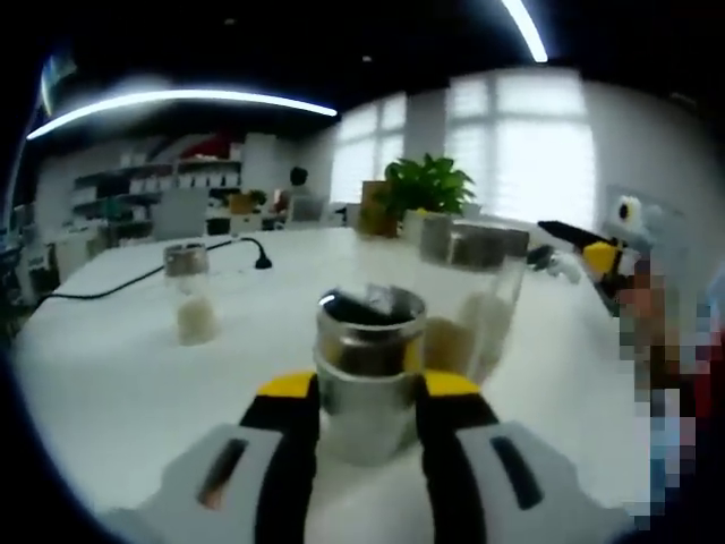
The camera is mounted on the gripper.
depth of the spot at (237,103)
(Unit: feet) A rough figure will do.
Estimated at 10 ft.
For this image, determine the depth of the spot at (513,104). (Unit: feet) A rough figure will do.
Its depth is about 5 ft.
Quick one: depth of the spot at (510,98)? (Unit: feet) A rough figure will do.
I'd estimate 5 ft.
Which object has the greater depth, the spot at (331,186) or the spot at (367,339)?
The more distant is the spot at (331,186).
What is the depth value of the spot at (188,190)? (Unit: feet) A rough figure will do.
About 4 ft.
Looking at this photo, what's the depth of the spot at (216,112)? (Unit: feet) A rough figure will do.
About 11 ft.
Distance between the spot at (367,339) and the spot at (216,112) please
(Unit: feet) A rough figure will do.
I get 18 ft.
